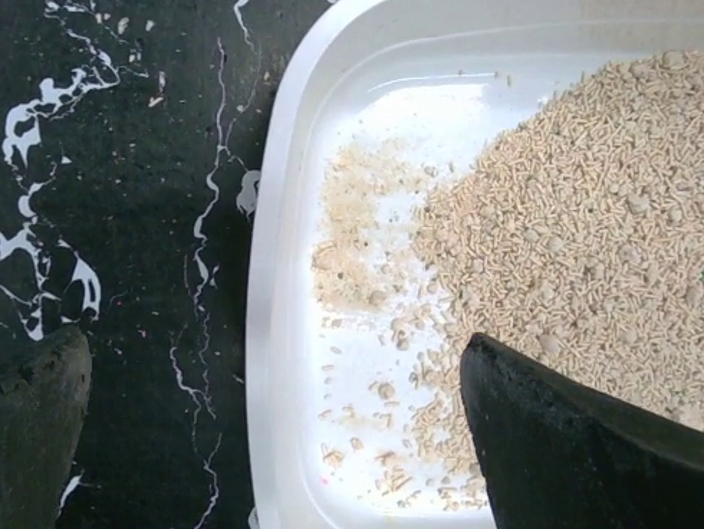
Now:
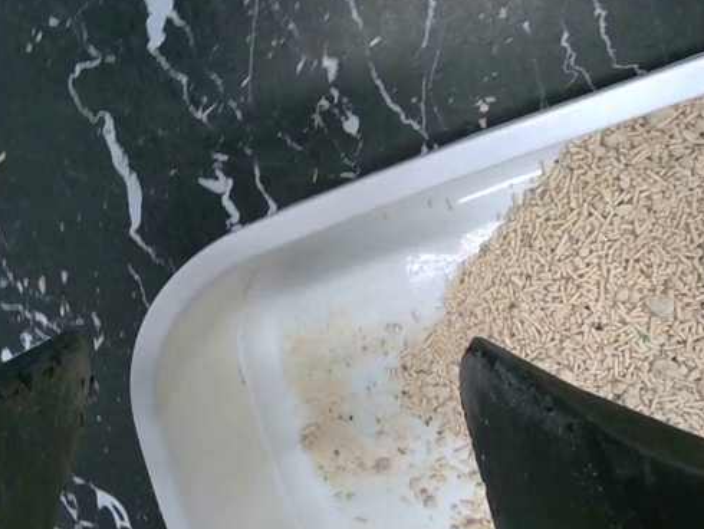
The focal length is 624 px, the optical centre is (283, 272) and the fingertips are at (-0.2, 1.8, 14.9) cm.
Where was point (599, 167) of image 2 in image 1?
[622, 88]
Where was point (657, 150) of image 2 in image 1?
[663, 88]
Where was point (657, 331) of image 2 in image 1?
[629, 224]
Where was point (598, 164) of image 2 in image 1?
[622, 85]
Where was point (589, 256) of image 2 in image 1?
[598, 153]
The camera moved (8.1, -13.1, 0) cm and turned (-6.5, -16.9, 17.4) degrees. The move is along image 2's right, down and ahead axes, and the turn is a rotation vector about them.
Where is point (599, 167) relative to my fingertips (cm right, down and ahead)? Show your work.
Match in image 1: (622, 88)
Lens distortion: small
With the camera's turn undone = (622, 88) rotated by (6.5, 16.9, -17.4) degrees = (830, -203)
Parallax in y = -203 - 167 = -370 px
Pixels from centre = -203 - 272 = -475 px
Depth = (focal length * move down - pixels from centre * move ahead) / parallax = (624 * (-13.1) - (-475) * 0) / (-370) = (-8174.4 - 0) / (-370) = -8174.4 / (-370) = 22.1 cm
Right of the camera = (x - centre x) * depth / focal length = (599 - 283) * 22.1 / 624 = 11.2 cm
Down from the camera = (y - centre y) * depth / focal length = (167 - 272) * 22.1 / 624 = -3.7 cm
Offset = (right, down, depth) - fingertips = (11.2, -3.7, 22.1) - (-0.2, 1.8, 14.9) = (11.4, -5.5, 7.2) cm
Between the fingers? no
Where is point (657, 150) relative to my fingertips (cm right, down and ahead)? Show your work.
Match in image 1: (663, 88)
Lens distortion: small
With the camera's turn undone = (663, 88) rotated by (6.5, 16.9, -17.4) degrees = (895, -231)
Parallax in y = -231 - 150 = -381 px
Pixels from centre = -231 - 272 = -503 px
Depth = (focal length * move down - pixels from centre * move ahead) / parallax = (624 * (-13.1) - (-503) * 0) / (-381) = (-8174.4 - 0) / (-381) = -8174.4 / (-381) = 21.5 cm
Right of the camera ≈ 13.1 cm
Down from the camera ≈ -4.2 cm
Offset = (right, down, depth) - fingertips = (13.1, -4.2, 21.5) - (-0.2, 1.8, 14.9) = (13.3, -6.0, 6.6) cm
Between the fingers? no
